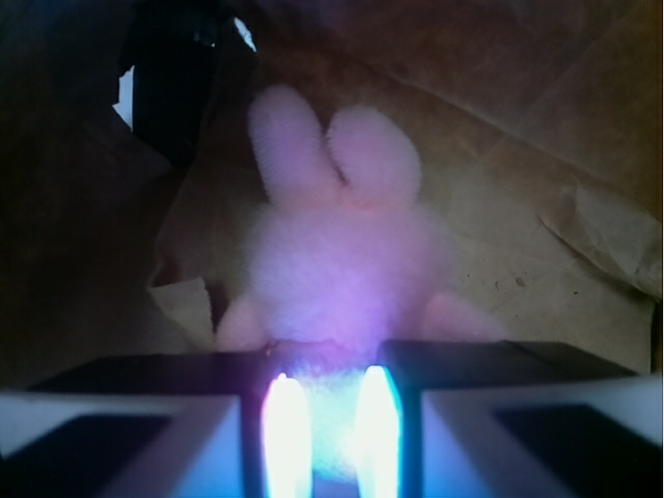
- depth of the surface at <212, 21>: 81 millimeters.
